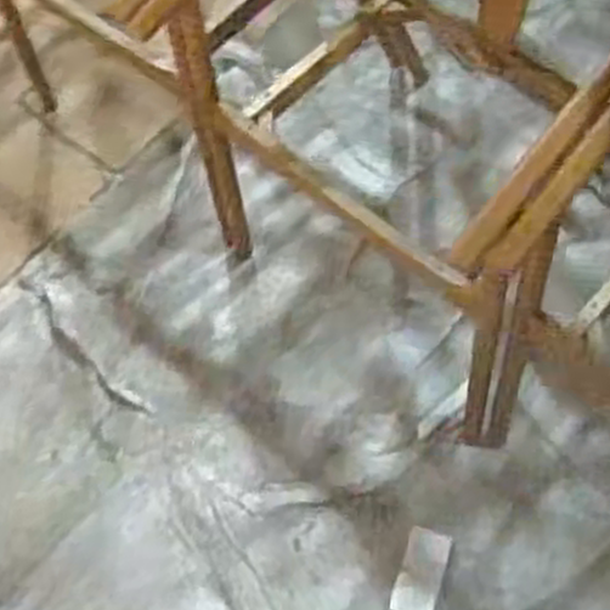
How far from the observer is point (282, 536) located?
147.4 centimetres

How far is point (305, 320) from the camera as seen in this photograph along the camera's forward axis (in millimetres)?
1609

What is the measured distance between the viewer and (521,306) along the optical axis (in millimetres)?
1144

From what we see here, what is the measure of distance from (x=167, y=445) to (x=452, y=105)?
30.00 inches

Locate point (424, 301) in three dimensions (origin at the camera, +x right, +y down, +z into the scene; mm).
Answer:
(200, -7, 1592)

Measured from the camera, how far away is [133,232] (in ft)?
5.608

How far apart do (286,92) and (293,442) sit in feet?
1.771

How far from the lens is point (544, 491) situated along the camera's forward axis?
1.438 meters

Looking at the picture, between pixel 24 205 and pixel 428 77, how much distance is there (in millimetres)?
805

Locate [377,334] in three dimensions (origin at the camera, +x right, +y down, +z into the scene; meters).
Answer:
(0.121, 0.046, 1.597)

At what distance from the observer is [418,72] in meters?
1.743

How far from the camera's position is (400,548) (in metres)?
1.433

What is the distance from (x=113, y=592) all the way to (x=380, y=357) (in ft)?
1.742

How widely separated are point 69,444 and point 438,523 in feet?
1.976

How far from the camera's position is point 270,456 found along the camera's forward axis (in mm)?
1536

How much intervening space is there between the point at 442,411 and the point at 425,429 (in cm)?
4.0

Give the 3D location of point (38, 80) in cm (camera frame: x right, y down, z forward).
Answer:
(-52.6, -44.4, 187.8)

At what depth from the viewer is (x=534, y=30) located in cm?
182.7
